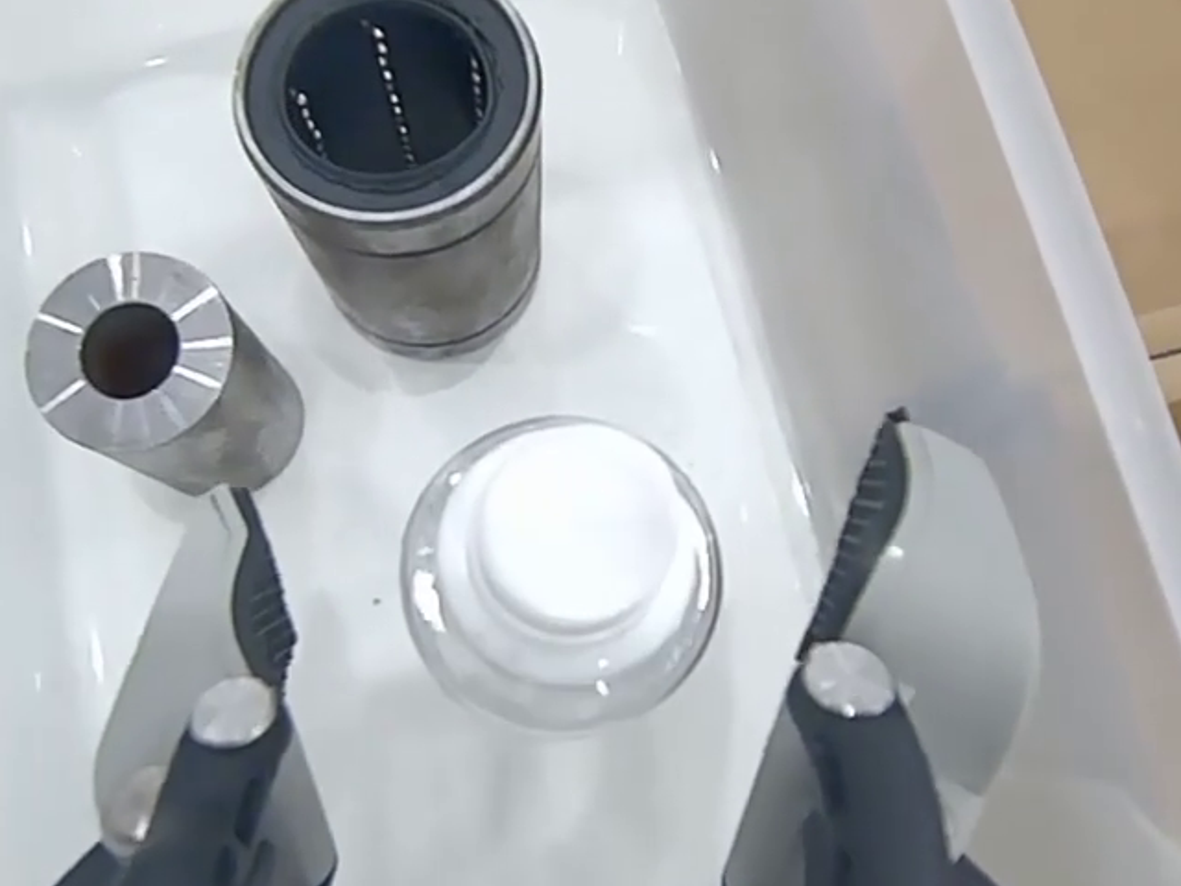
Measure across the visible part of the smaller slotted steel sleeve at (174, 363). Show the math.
Real span ≈ 3.6 cm
Edges: (124, 464), (215, 283)
Apparent span = sqrt((215 - 124)^2 + (464 - 283)^2) = 203 px
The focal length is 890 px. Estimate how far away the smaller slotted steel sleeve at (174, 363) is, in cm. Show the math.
Depth = focal length * real span / apparent span = 890 * 3.6 / 203 = 15.8 cm
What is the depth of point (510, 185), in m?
0.149
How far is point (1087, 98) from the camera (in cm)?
22.1
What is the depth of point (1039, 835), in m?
0.144
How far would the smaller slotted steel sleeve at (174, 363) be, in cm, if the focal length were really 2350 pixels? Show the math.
Depth = focal length * real span / apparent span = 2350 * 3.6 / 203 = 41.7 cm
